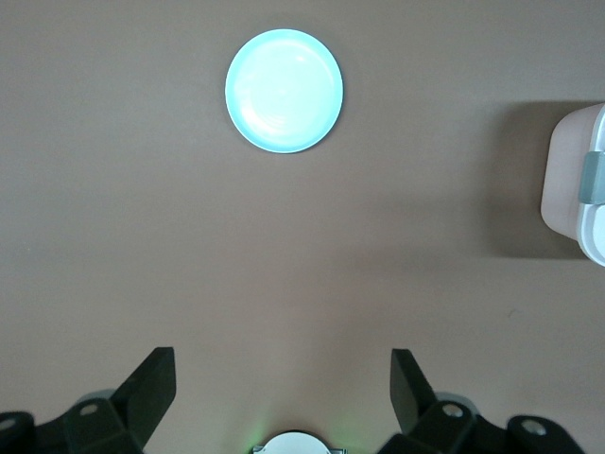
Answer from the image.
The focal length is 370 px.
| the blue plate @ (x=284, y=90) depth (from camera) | 58.5 cm |
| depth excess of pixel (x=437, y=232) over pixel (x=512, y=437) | 53.3 cm |
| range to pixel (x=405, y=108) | 58.8 cm |
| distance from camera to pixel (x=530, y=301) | 64.7 cm |
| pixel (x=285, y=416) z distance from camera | 71.5 cm |
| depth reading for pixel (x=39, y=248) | 66.2 cm |
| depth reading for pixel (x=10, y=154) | 62.8 cm |
